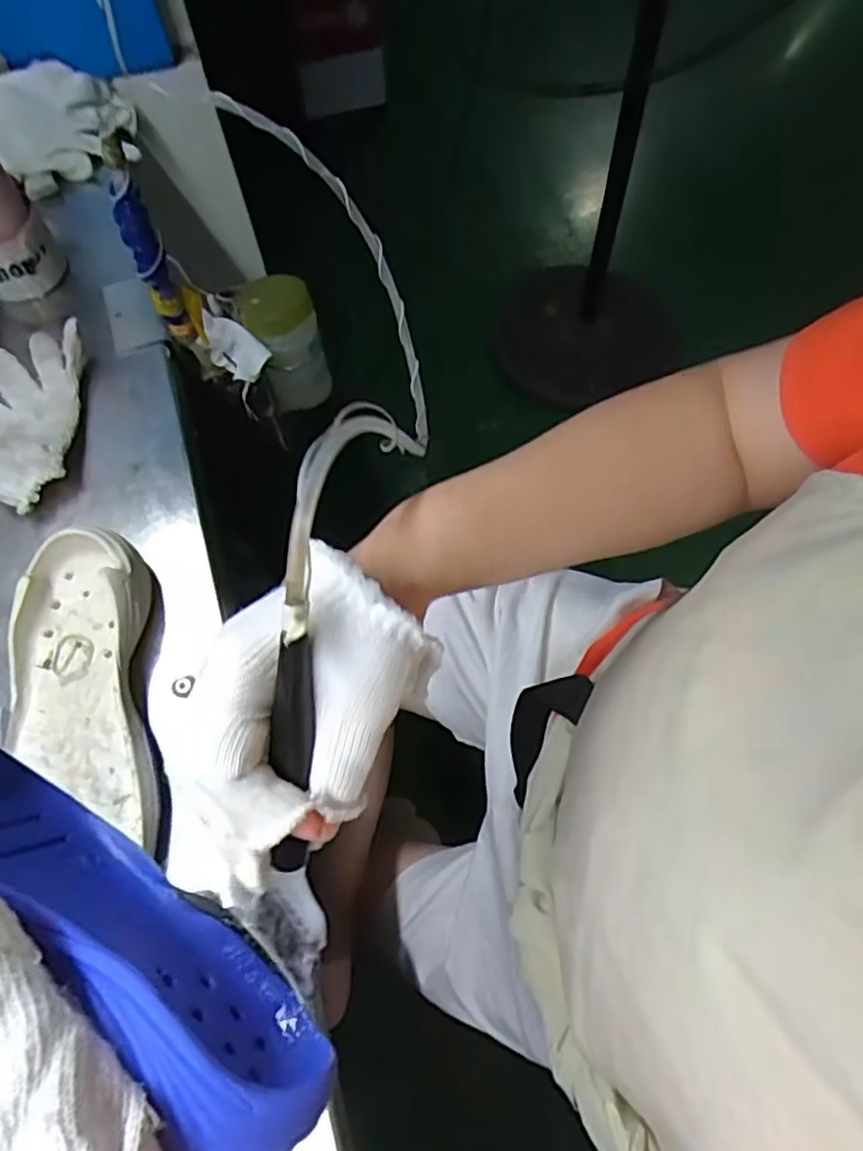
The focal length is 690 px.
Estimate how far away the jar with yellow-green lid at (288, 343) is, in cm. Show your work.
Edge pixels: (262, 276), (311, 408)
Actual size ≈ 15.3 cm
Size in the image = √((311 - 262)² + (408 - 276)²) = 141 px
Depth = focal length × actual size / size in the image = 690 × 15.3 / 141 = 74.9 cm
